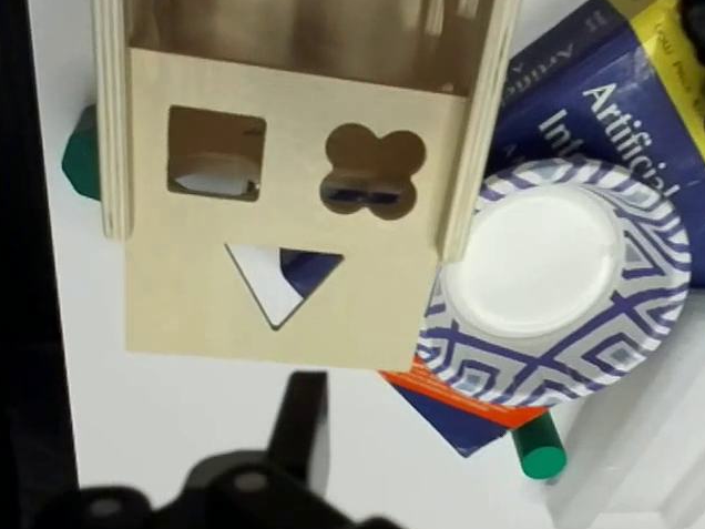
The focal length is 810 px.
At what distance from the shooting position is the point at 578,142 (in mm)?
410

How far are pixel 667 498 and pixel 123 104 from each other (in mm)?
471

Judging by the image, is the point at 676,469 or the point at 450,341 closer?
the point at 450,341

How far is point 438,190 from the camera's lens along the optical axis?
322 millimetres

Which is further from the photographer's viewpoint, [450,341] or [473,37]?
[450,341]

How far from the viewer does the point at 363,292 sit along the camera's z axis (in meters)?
0.345

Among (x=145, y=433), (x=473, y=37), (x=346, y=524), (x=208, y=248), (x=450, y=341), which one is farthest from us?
(x=145, y=433)

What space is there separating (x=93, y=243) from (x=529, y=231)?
242mm

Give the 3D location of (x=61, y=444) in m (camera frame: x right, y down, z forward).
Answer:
(-0.579, 0.359, 1.632)

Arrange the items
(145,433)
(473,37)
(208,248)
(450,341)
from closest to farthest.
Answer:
(473,37), (208,248), (450,341), (145,433)

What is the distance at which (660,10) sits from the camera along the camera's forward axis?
376 millimetres

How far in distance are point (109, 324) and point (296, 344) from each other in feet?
0.602

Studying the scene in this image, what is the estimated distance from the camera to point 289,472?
0.123m

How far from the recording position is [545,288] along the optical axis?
1.466 feet

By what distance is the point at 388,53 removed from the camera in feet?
1.351

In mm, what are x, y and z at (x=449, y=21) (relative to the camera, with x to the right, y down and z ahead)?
(42, -103, 351)

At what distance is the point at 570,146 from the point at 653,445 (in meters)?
0.216

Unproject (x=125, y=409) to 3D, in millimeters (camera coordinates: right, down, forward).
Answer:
(-146, 94, 528)

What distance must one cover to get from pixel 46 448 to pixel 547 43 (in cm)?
149.4

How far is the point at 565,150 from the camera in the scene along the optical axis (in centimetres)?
41.2

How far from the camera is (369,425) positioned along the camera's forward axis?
54.2 cm

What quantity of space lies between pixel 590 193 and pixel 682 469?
246mm

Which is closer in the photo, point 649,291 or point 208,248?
point 208,248
